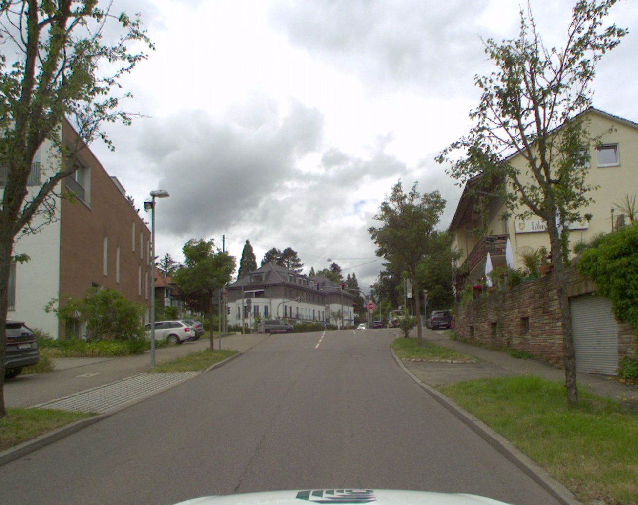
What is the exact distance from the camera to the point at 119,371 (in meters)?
14.2

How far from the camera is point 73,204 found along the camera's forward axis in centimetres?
826

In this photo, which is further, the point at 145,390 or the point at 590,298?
the point at 590,298

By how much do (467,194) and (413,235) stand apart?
9.12 m

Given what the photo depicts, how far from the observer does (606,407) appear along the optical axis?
19.0 feet

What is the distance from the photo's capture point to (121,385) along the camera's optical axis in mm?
11423

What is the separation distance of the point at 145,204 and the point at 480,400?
1372cm

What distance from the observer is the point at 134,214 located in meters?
39.3

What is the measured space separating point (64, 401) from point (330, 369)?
6.50 meters

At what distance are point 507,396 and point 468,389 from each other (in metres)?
1.17

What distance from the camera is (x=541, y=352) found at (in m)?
14.0

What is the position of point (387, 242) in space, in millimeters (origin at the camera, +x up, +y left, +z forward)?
(315, -2495, 17151)

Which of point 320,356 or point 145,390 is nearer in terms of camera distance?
point 145,390

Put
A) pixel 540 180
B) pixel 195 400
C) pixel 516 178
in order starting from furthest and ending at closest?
pixel 195 400 > pixel 516 178 > pixel 540 180

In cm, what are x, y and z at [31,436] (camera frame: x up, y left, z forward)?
(-235, 371, 597)

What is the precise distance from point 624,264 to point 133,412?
9815mm

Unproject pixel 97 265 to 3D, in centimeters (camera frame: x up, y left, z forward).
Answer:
(-83, 1311, 2850)

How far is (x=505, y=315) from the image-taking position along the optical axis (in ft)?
55.9

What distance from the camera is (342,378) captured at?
1095cm

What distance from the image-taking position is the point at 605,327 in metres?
11.1

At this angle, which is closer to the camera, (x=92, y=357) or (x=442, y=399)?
(x=442, y=399)

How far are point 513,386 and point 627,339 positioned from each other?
13.3 feet

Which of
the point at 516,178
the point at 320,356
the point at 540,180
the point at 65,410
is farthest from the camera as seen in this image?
the point at 320,356
